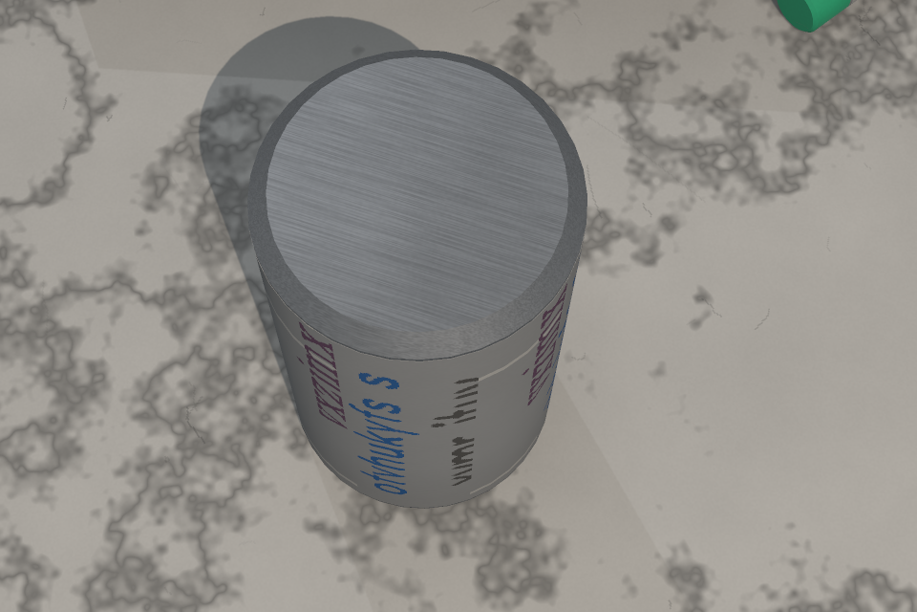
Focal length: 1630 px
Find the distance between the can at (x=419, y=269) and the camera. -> Maybe 30.5 cm.
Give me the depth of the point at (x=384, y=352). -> Somewhere near 30.3 cm.
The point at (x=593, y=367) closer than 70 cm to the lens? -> Yes
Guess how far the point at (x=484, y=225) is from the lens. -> Looks like 30.9 cm.
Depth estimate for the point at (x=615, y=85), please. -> The camera is 45.8 cm from the point at (x=615, y=85).
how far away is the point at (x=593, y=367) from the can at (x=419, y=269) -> Estimated: 13.2 cm.
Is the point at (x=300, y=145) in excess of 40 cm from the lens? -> No
